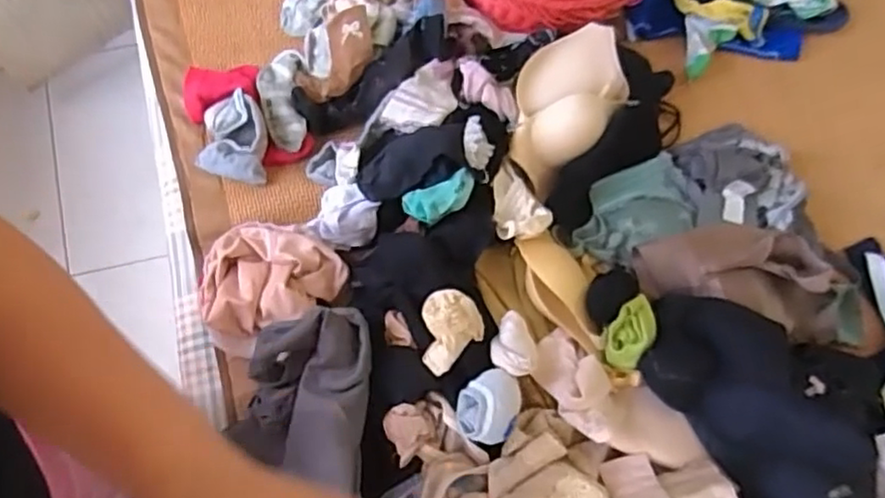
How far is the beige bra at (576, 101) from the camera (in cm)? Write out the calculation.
Edge pixels: (617, 40), (510, 158)
Actual size ≈ 20.5 cm
Size in pixels = √((617 − 510)² + (158 − 40)²) = 159 px
Focal length ≈ 650 px
Depth = focal length × actual size / size in pixels = 650 × 20.5 / 159 = 83.8 cm
